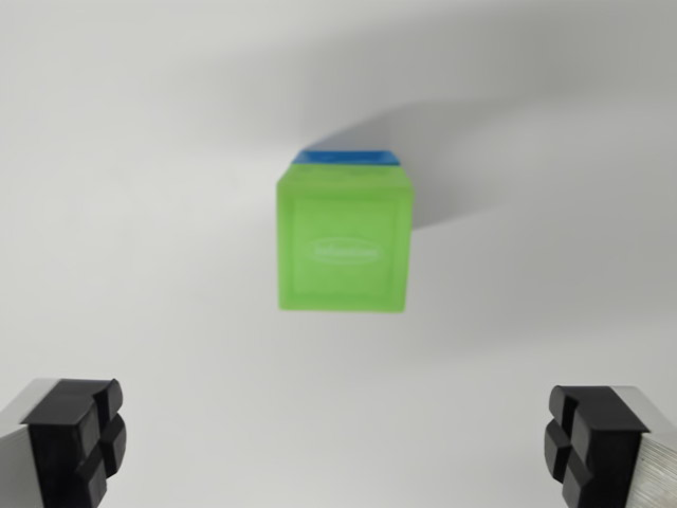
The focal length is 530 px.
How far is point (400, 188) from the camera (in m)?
0.209
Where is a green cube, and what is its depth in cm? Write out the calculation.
Location: (344, 201)
Endpoints: (278, 231), (409, 231)
Span in pixels = 409 - 278 = 131 px
Real span ≈ 5.2 cm
Depth = focal length × real span / span in pixels = 530 × 5.2 / 131 = 21.0 cm
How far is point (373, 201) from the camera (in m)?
0.210
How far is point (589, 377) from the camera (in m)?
0.351
